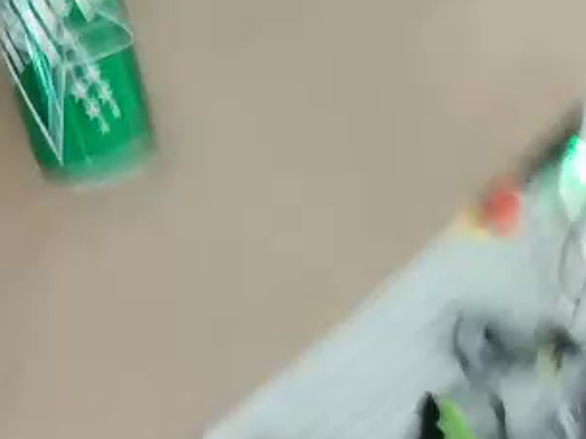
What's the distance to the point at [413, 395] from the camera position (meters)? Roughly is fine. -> About 0.71 m from the camera.
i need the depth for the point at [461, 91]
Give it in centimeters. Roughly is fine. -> I'd say 42 cm.
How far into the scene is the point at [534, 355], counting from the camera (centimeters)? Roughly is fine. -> Maybe 74 cm.
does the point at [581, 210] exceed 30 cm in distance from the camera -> Yep.
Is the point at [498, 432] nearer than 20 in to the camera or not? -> Nope.
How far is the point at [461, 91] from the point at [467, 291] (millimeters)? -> Roughly 325 mm.
